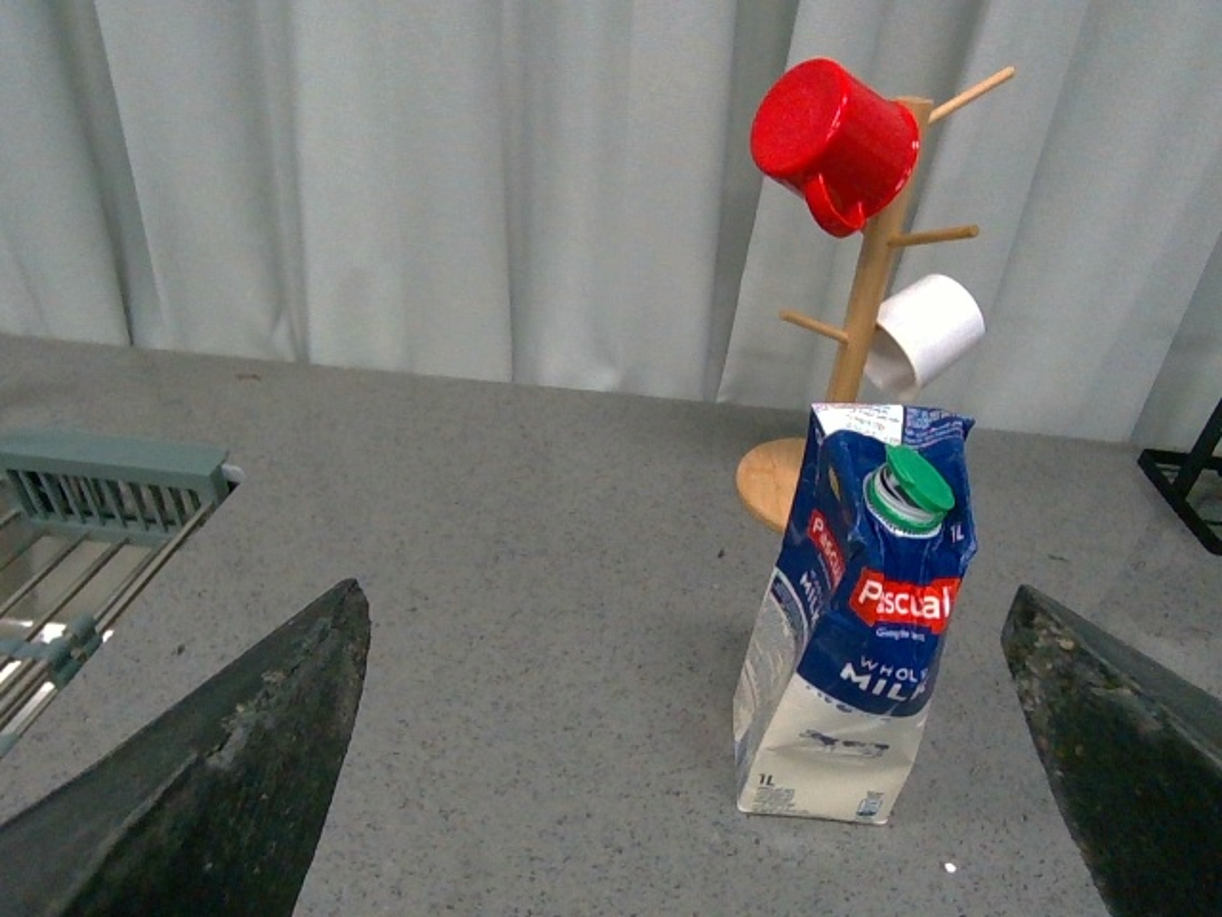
Let's figure out how wide the red cup at (831,146) is. Give it in cm. No need to be exact. Return JSON.
Answer:
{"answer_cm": 9}
At what distance from the camera does the red cup at (831,146) appear? Give it in cm. No need to be exact. Return JSON.
Answer:
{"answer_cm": 40}
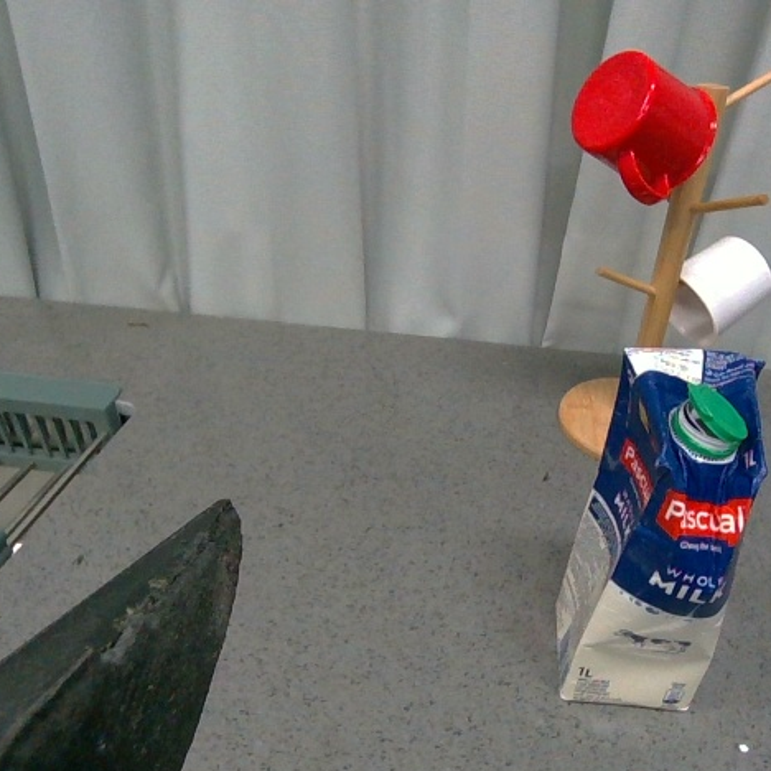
At what distance from the camera does the red cup at (643,126) appear? Give it in cm. No need to be exact. Return JSON.
Answer:
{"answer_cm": 40}
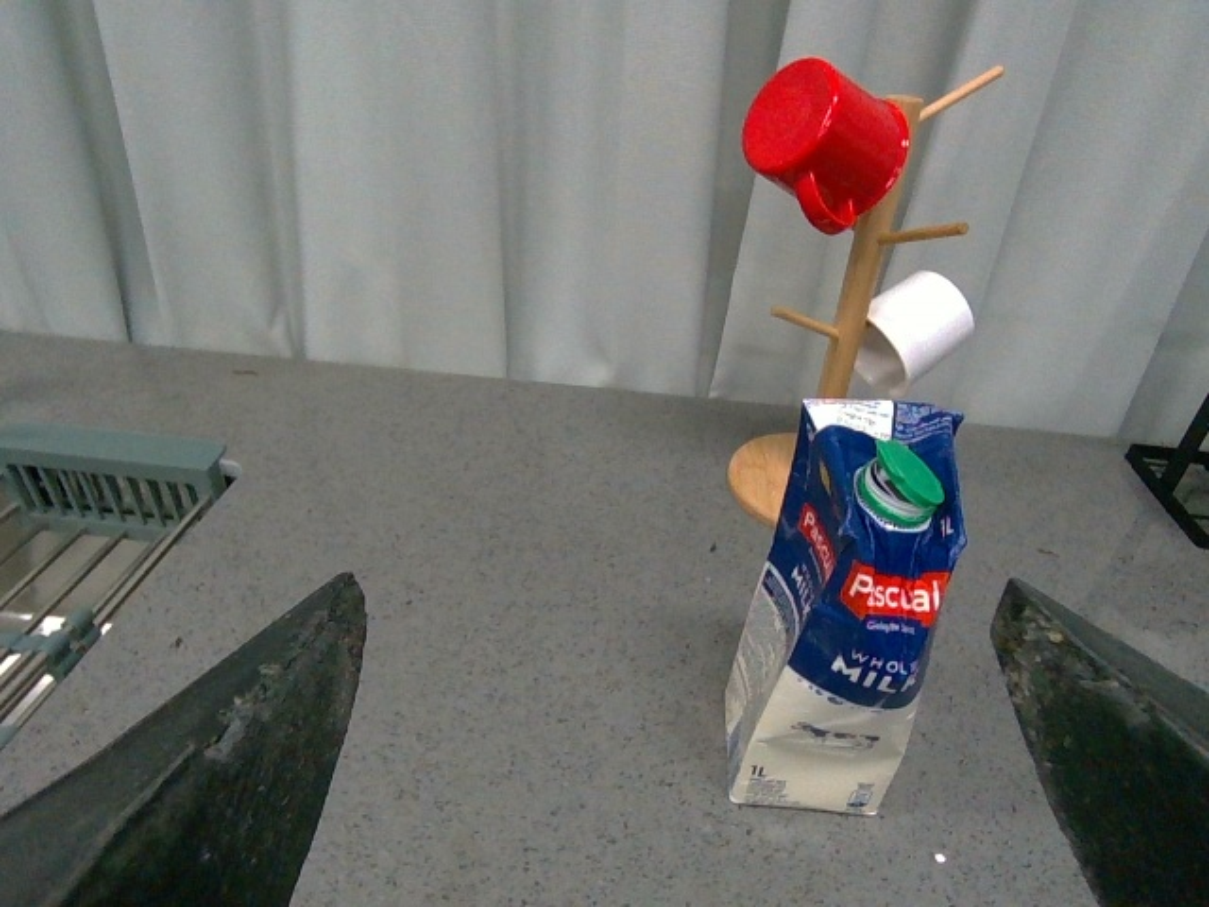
At what distance from the camera does the red mug at (822,142) appear? Give it in cm. No need to be exact. Return JSON.
Answer:
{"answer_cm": 40}
